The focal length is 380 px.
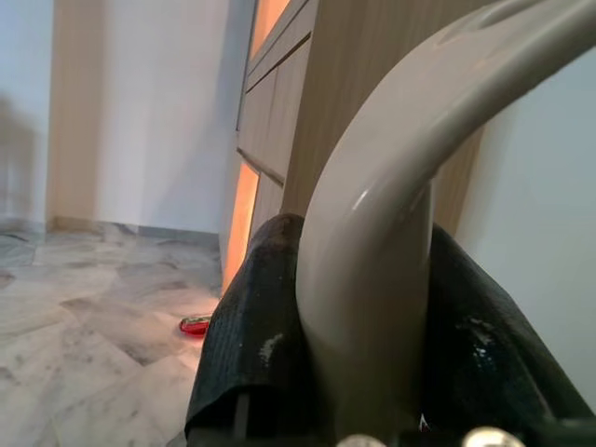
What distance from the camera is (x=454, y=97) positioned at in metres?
0.08

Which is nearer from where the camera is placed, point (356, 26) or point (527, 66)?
point (527, 66)

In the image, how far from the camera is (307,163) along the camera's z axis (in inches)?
30.56

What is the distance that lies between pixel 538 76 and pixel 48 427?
1.24 meters

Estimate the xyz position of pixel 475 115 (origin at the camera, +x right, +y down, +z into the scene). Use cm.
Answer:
(3.6, -2.1, 7.8)

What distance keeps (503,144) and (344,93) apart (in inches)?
13.95

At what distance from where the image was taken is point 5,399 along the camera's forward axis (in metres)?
1.01

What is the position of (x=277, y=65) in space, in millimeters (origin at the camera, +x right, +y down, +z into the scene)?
(-68, -452, 1110)

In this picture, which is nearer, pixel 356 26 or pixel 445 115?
pixel 445 115

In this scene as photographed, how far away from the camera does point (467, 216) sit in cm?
84.8

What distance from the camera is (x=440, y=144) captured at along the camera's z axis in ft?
0.27

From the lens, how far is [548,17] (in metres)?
0.07

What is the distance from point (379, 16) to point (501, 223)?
0.48 meters

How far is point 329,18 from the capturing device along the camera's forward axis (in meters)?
0.73

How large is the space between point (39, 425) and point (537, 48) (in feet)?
4.11

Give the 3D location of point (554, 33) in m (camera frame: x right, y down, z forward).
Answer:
(0.046, -0.033, 0.068)

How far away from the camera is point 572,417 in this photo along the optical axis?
0.07 m

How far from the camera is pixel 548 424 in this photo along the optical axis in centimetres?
7.0

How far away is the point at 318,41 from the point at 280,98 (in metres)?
0.25

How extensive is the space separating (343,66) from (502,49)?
2.398 ft
